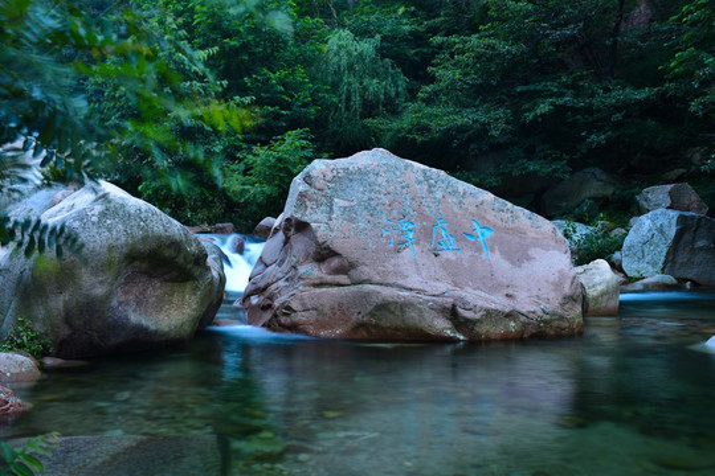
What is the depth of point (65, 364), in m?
5.242
